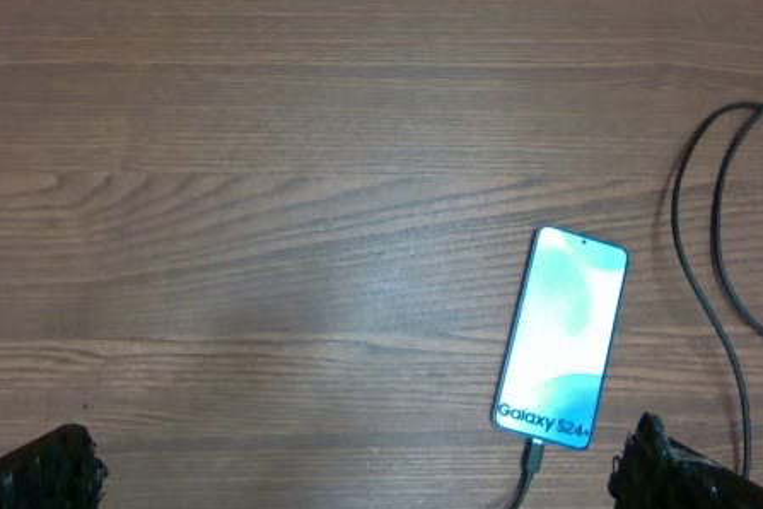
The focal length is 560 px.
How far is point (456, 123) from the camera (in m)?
0.443
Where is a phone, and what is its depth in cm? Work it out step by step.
Position in the image: (574, 286)
Opposite edges: (539, 437), (584, 235)
Apparent span = sqrt((584 - 539)^2 + (437 - 235)^2) = 207 px
Physical span ≈ 15.6 cm
Distance = focal length * physical span / apparent span = 560 * 15.6 / 207 = 42.2 cm
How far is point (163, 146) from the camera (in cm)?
42.1
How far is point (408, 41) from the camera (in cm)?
45.0
